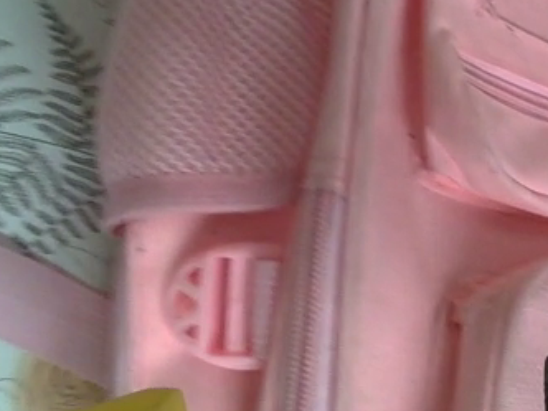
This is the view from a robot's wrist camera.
<question>Tell me if the spot at pixel <93, 335> is farther away than the spot at pixel <202, 28>. Write 1 for yes and 0 for no.</question>
<answer>1</answer>
<question>Depth to the spot at pixel <114, 88>, please. Tell me briefly.</question>
<answer>Somewhere near 0.170 m.</answer>
<question>How far is the spot at pixel <316, 306> from where the picture was taken? Tell me briefly.</question>
<answer>Roughly 0.154 m.</answer>
<question>Is it more than 0.3 m from the camera to the spot at pixel <507, 217>? Write 1 for yes and 0 for no.</question>
<answer>0</answer>
<question>closer to camera: the spot at pixel <51, 139> or the spot at pixel <522, 114>? Tell me briefly.</question>
<answer>That's the spot at pixel <522, 114>.</answer>
